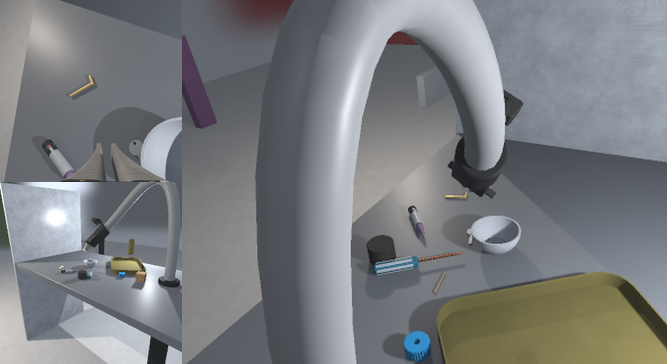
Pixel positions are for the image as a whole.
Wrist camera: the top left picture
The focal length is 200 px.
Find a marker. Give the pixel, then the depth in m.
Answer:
(58, 159), 0.278 m

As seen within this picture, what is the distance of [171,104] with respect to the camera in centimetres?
25.0

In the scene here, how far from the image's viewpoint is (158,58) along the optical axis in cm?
28.0

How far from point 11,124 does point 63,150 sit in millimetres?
1151

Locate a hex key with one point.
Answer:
(84, 87)

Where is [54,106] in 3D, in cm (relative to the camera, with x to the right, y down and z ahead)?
(-6.3, 2.6, 33.9)

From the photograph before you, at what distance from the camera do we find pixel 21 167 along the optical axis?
0.32 meters

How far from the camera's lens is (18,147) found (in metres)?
0.34

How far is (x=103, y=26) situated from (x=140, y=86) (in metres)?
0.14

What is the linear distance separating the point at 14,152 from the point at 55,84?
139 millimetres

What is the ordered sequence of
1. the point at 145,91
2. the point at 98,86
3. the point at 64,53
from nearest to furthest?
1. the point at 145,91
2. the point at 98,86
3. the point at 64,53

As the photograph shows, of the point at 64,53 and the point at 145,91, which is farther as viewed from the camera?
the point at 64,53

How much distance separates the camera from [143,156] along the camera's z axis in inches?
8.14

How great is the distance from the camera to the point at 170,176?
0.712ft

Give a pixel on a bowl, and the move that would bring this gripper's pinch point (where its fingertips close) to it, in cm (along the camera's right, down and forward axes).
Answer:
(176,150), offset (8.4, 2.0, 7.1)

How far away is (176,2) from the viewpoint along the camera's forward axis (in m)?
0.30

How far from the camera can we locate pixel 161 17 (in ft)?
0.99

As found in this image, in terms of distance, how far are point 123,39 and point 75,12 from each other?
0.14m

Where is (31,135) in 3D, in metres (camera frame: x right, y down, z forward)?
(-0.103, 0.077, 0.340)

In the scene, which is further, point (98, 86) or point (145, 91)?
point (98, 86)
